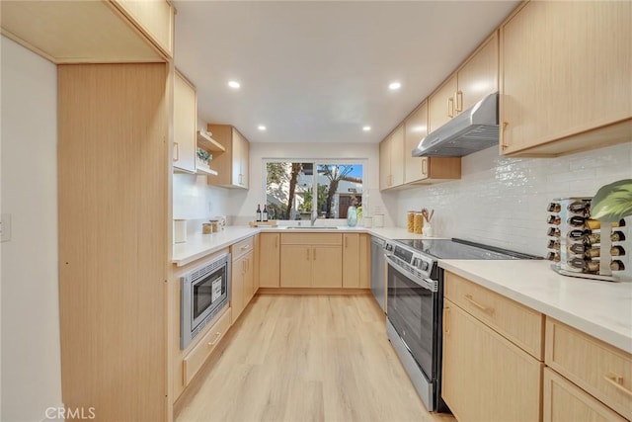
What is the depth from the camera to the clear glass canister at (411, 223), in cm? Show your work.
Edge pixels: (411, 211), (410, 232)
Actual size parallel to the image plane ≈ 27.4 cm
Size in the image = sqrt((411 - 410)^2 + (232 - 211)^2) = 21 px
Focal length ≈ 260 px
Distance from the camera = focal length * actual size / size in the image = 260 * 27.4 / 21 = 339.2 cm
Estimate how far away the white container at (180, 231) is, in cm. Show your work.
Edge pixels: (179, 218), (180, 243)
Actual size parallel to the image plane ≈ 19.4 cm
Size in the image = sqrt((180 - 179)^2 + (243 - 218)^2) = 25 px
Distance from the camera = focal length * actual size / size in the image = 260 * 19.4 / 25 = 201.8 cm
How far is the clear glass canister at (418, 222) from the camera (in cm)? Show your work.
Edge pixels: (419, 212), (417, 234)
Actual size parallel to the image plane ≈ 27.1 cm
Size in the image = sqrt((419 - 417)^2 + (234 - 212)^2) = 22 px
Distance from the camera = focal length * actual size / size in the image = 260 * 27.1 / 22 = 320.3 cm
